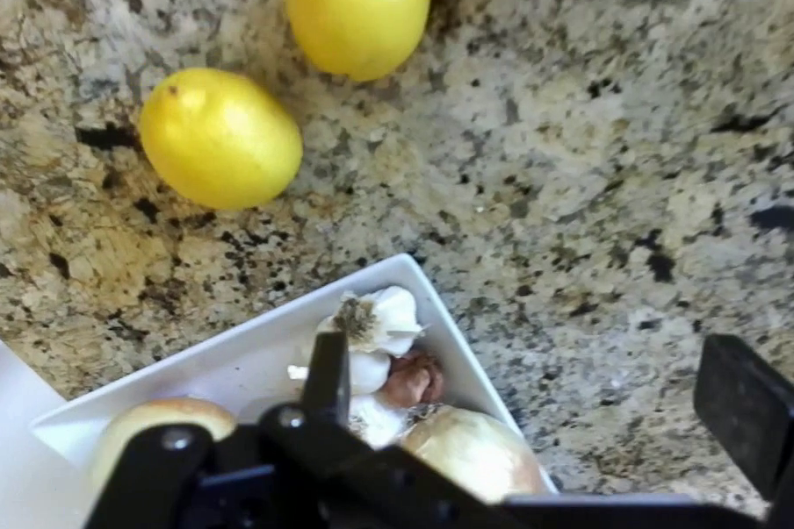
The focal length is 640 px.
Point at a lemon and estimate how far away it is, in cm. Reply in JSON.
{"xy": [220, 135], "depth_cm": 26.6}
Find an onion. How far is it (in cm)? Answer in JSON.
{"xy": [458, 440], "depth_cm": 36.6}
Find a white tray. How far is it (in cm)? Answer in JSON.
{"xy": [228, 370], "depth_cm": 39.8}
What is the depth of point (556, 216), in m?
0.352
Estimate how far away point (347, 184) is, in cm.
34.1
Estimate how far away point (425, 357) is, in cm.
37.7
